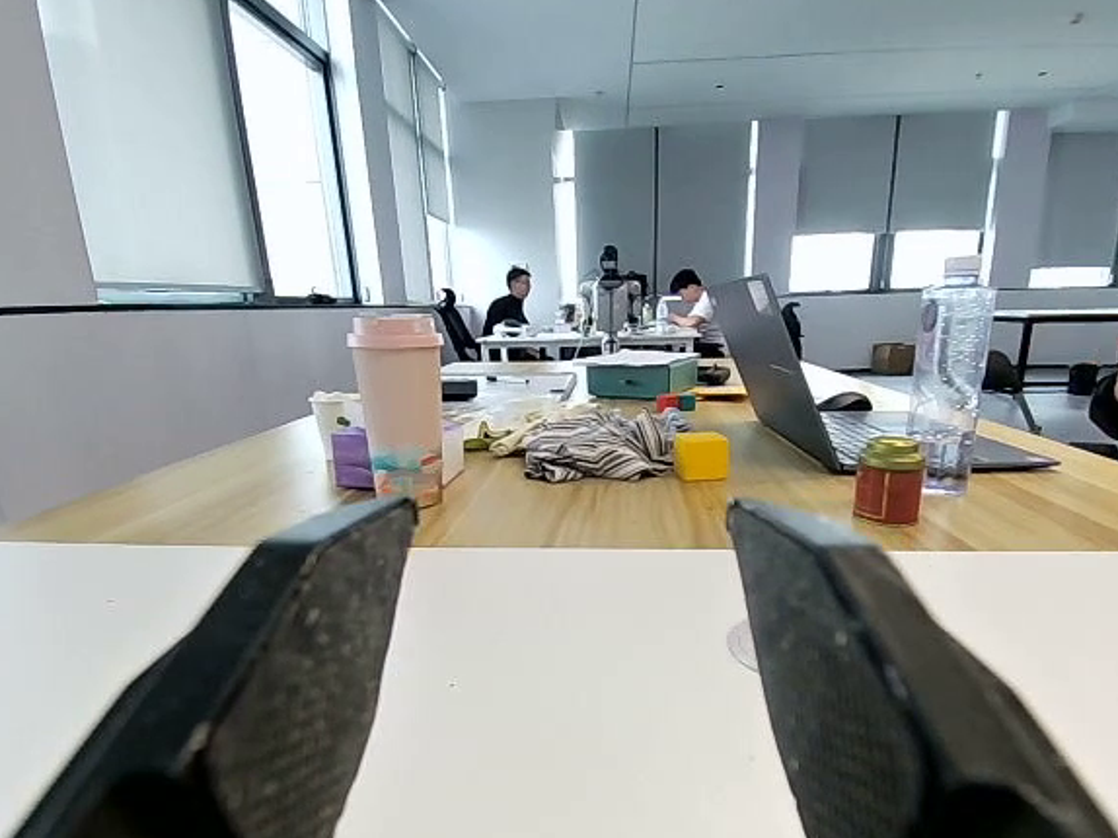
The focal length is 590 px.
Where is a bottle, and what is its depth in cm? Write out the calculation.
Position in the image: (949, 371)
Opposite edges: (934, 492), (963, 258)
Apparent size = sqrt((963 - 934)^2 + (492 - 258)^2) = 236 px
Actual size: about 21.0 cm
Distance = focal length * actual size / apparent size = 590 * 21.0 / 236 = 52.5 cm
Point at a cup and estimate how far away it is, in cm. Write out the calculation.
Position in the image: (400, 406)
Opposite edges: (363, 411), (441, 409)
Apparent size = sqrt((441 - 363)^2 + (411 - 409)^2) = 78 px
Actual size: about 6.9 cm
Distance = focal length * actual size / apparent size = 590 * 6.9 / 78 = 52.2 cm
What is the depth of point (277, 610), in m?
0.06
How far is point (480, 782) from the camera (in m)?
0.23
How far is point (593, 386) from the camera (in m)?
1.07
